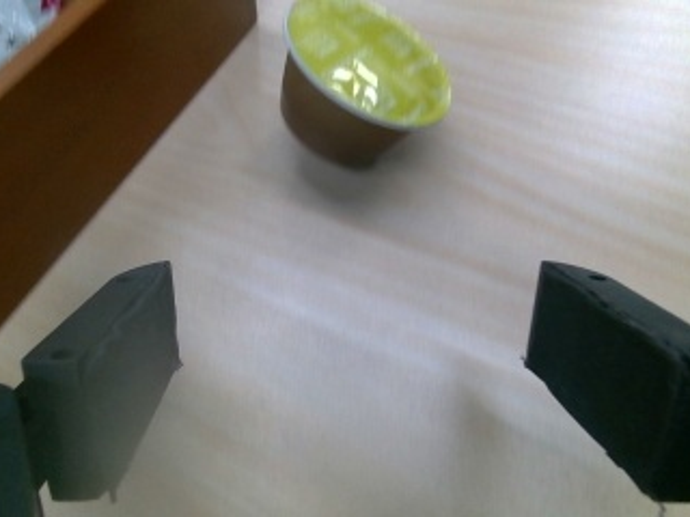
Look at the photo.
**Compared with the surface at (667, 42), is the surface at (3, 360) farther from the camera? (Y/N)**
N

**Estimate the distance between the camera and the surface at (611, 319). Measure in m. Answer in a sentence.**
The camera is separated from the surface at (611, 319) by 0.076 meters.

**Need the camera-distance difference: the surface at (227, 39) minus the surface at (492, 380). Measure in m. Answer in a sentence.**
The range offset of the surface at (227, 39) beyond the surface at (492, 380) is 0.048 meters.

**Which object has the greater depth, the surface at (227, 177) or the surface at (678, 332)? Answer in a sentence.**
Comparing the surface at (227, 177) with the surface at (678, 332), the object at greater depth is the surface at (227, 177).

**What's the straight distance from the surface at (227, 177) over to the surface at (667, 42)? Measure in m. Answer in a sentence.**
distance from the surface at (227, 177) to the surface at (667, 42) is roughly 0.175 meters

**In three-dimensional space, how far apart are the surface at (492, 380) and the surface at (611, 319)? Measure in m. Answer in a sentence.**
The real-world distance between the surface at (492, 380) and the surface at (611, 319) is approximately 0.058 meters.

